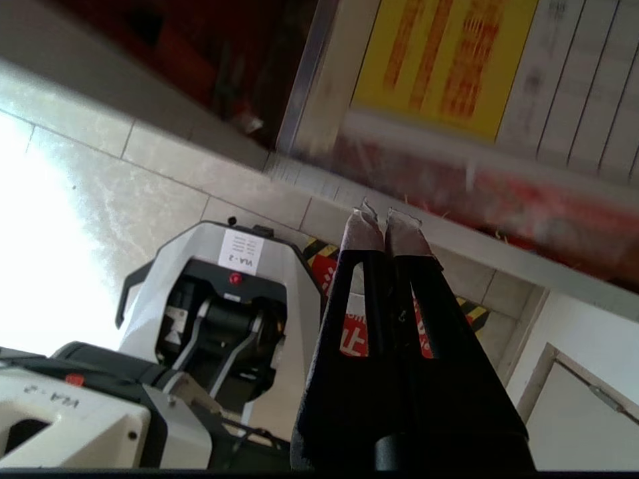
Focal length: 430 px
camera depth of point <5, 309> ... 155 centimeters.
distance point <37, 439> to point <8, 108> ... 142 centimeters.
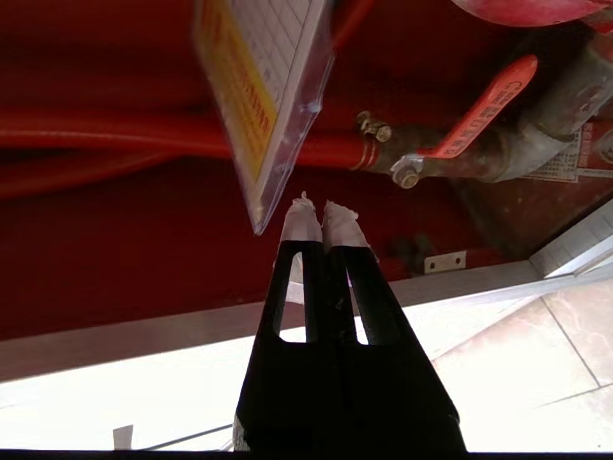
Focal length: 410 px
camera depth of point <216, 276> ... 28 centimeters.
distance point <176, 296> to point <529, 201> ... 28 centimeters.
